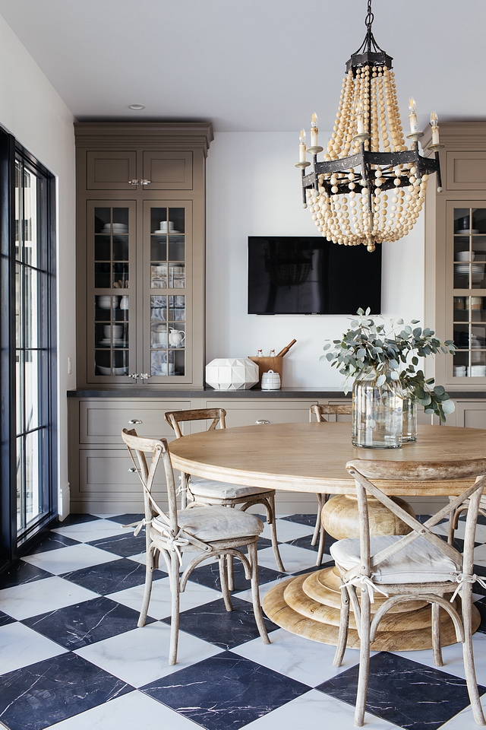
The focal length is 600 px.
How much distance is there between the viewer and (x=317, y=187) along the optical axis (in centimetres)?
269

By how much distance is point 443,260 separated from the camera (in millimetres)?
4430

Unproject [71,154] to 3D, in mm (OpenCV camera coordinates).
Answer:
(-1251, -1527, 4395)

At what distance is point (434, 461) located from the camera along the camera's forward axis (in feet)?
5.93

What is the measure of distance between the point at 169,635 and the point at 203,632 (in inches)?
5.5

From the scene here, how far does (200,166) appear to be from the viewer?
177 inches

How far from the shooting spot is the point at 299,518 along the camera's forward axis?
4234mm

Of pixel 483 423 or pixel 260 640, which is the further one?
pixel 483 423

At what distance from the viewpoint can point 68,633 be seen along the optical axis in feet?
8.11

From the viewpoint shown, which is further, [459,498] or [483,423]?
[483,423]

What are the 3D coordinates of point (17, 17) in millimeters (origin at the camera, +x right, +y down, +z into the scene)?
(-1157, -1785, 3104)

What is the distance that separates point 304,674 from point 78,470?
8.57 feet

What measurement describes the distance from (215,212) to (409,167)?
8.00ft

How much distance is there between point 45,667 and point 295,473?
1.17m

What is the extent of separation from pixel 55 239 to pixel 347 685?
321cm

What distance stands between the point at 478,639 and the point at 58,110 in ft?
13.0

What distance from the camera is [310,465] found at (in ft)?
7.09

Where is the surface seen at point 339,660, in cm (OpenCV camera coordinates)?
(35, 108, 221)

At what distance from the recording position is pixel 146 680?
211cm

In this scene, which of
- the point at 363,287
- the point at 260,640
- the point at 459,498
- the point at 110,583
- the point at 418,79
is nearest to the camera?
the point at 459,498

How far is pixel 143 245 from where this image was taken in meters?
4.47

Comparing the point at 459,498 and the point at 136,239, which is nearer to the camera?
the point at 459,498

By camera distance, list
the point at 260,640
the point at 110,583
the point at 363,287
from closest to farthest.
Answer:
the point at 260,640
the point at 110,583
the point at 363,287
